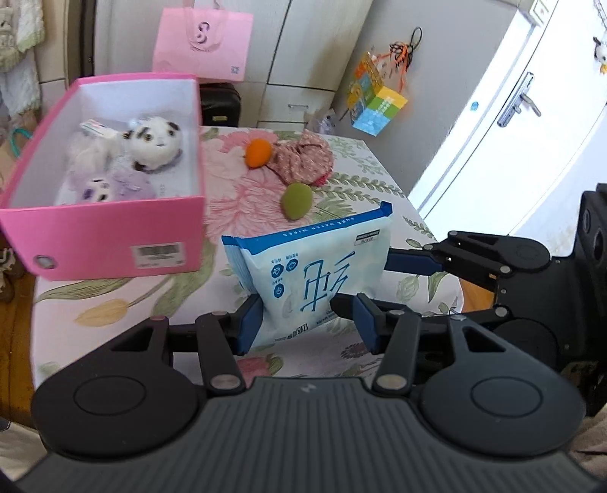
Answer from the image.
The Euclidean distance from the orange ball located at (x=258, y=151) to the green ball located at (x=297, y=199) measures 107 millimeters.
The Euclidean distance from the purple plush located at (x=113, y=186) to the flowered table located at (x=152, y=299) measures 140 millimeters.
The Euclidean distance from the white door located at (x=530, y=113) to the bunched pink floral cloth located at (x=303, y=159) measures 861 millimeters.
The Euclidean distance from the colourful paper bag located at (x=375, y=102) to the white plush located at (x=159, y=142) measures 720 millimeters.
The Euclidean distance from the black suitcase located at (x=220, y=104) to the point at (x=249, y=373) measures 843 millimeters.
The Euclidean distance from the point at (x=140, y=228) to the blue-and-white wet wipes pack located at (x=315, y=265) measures 146 millimeters.
